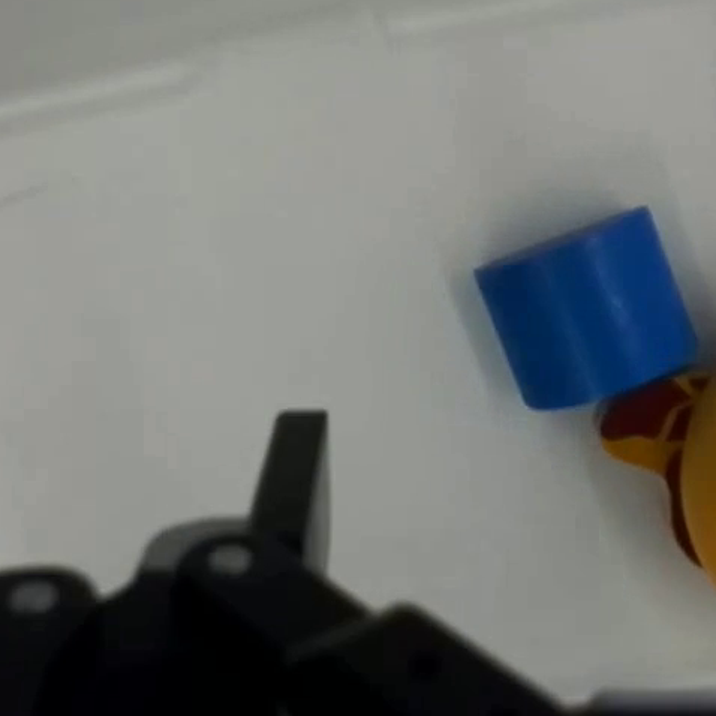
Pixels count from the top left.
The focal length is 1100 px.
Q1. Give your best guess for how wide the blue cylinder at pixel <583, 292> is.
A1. 34 millimetres

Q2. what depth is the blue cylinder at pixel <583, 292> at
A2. 197 millimetres

